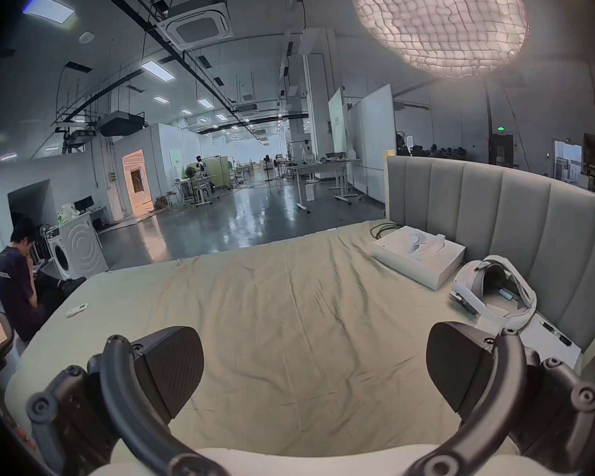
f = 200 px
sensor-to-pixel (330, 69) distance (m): 4.76
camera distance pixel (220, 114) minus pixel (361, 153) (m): 2.70
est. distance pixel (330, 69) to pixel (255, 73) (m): 2.67
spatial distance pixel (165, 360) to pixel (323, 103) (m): 6.55
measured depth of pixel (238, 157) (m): 6.38
